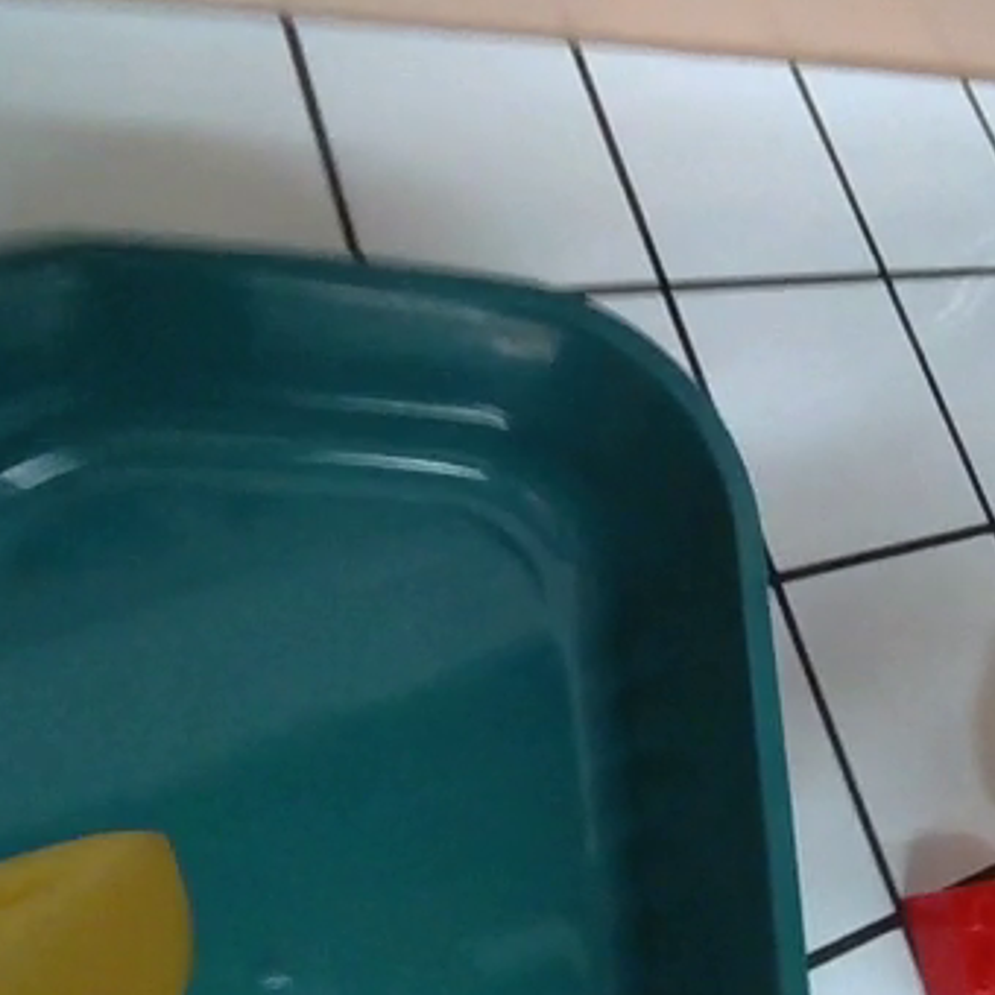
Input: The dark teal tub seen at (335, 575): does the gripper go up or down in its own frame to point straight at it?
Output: down
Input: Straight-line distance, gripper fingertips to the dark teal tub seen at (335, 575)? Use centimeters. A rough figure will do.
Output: 19 centimeters
